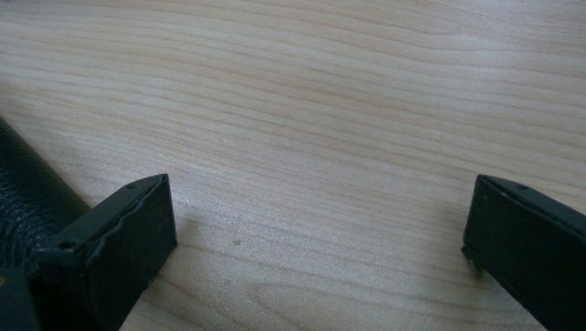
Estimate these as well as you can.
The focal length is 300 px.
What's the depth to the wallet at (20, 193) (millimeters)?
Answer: About 86 mm
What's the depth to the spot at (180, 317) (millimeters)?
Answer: About 85 mm
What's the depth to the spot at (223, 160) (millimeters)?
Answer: About 108 mm
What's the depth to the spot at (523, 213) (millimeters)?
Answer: About 65 mm
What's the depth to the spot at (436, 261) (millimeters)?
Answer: About 91 mm
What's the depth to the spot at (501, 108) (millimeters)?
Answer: About 117 mm
